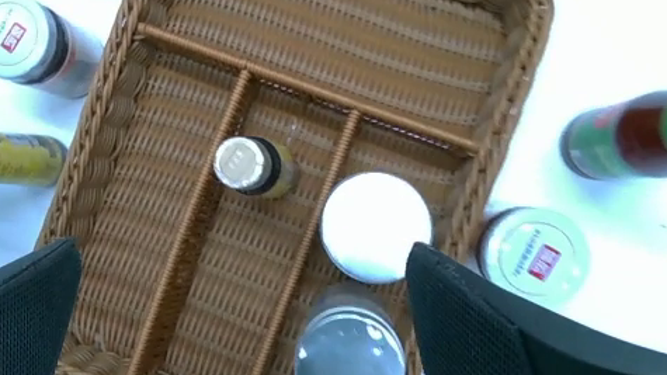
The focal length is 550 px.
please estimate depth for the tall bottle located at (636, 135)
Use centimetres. 31.6
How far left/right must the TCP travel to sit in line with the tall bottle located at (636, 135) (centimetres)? right 22.2
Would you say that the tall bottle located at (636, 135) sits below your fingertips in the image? no
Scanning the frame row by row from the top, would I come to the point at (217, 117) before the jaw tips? yes
